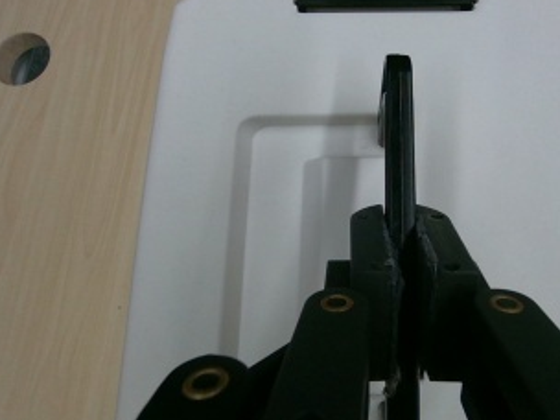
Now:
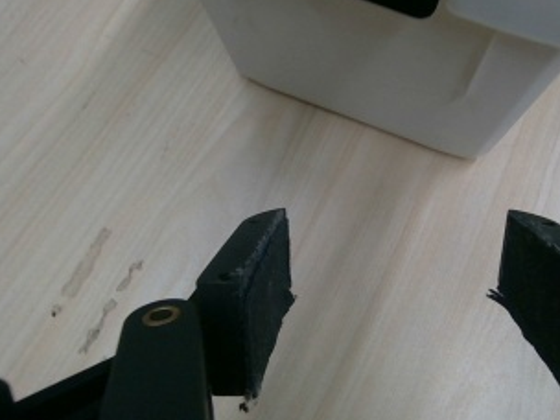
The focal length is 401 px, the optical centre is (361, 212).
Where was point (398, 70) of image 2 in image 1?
out of view
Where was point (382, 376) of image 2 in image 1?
out of view
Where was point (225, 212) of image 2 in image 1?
out of view
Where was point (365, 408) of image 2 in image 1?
out of view
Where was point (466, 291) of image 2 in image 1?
out of view
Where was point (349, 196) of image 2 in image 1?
out of view
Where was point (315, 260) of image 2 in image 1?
out of view
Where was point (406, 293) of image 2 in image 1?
out of view
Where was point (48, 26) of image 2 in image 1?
out of view
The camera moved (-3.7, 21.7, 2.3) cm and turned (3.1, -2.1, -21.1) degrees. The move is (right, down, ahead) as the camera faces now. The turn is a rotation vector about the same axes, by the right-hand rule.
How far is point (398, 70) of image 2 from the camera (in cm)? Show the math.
Same point in image 1: out of view, so can't triangulate
Estimated depth ~ 16.6 cm
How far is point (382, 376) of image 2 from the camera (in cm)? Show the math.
Same point in image 1: out of view, so can't triangulate
Estimated depth ~ 20.0 cm
